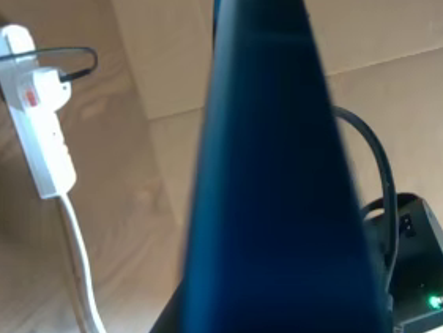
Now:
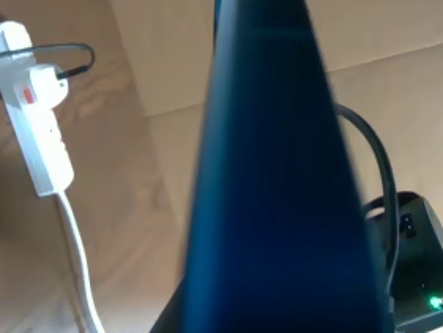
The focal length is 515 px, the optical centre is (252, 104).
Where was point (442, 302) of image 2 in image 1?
[441, 301]
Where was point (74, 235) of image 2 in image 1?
[77, 238]
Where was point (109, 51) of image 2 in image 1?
[111, 54]
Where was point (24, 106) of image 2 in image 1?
[27, 109]
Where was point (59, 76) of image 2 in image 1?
[61, 79]
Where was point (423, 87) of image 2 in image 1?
[423, 91]
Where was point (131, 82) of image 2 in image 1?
[133, 86]
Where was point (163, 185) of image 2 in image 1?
[164, 188]
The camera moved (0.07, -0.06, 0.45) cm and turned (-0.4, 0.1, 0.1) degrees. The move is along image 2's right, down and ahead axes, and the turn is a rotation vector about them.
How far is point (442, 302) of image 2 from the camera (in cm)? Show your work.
Match in image 1: (441, 301)
Lens distortion: small
With the camera's turn undone = (441, 301) rotated by (0.4, -0.1, -0.1) degrees = (440, 296)
Disparity in y = 296 − 302 = -6 px, too small to triangulate
Estimated depth ≈ 24.3 cm
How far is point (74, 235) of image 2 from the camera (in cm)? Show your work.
Match in image 1: (77, 238)
Lens distortion: small
With the camera's turn undone = (77, 238) rotated by (0.4, -0.1, -0.1) degrees = (77, 235)
Disparity in x = 77 − 74 = 3 px, too small to triangulate
Estimated depth ≈ 63.7 cm
